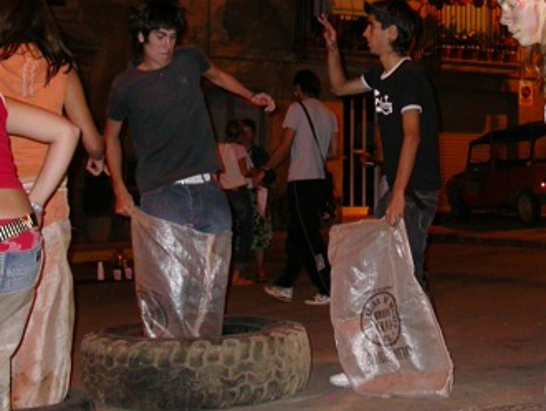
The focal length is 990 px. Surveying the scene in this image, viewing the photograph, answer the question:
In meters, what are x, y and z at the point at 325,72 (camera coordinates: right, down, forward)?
(1.18, -3.00, 22.31)

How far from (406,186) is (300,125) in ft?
11.6

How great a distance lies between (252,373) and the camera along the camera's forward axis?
15.9 feet

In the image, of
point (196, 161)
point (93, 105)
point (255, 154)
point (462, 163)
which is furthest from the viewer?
point (462, 163)

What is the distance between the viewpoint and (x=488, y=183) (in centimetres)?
2052

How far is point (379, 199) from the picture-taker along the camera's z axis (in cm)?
567

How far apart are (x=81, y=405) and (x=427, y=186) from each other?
7.13ft

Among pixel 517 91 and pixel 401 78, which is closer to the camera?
pixel 401 78

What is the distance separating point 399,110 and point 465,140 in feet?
65.3

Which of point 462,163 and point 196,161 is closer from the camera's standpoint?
point 196,161

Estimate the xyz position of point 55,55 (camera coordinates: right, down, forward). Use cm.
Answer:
(-92, -64, 430)

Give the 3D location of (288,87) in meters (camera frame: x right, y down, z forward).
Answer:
(0.36, -2.66, 22.29)

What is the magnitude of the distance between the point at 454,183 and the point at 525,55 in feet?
62.0

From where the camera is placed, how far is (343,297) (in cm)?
518

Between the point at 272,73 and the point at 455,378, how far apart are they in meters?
17.1

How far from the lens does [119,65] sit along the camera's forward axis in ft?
67.2

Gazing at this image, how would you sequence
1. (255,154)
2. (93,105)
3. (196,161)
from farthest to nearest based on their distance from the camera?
(93,105) > (255,154) > (196,161)

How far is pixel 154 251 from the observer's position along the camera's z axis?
5.18 metres

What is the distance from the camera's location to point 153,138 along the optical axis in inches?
209

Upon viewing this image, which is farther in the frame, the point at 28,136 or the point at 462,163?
the point at 462,163

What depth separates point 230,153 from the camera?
34.6ft

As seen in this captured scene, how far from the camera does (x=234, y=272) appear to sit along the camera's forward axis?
10.5m

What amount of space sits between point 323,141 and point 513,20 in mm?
5575
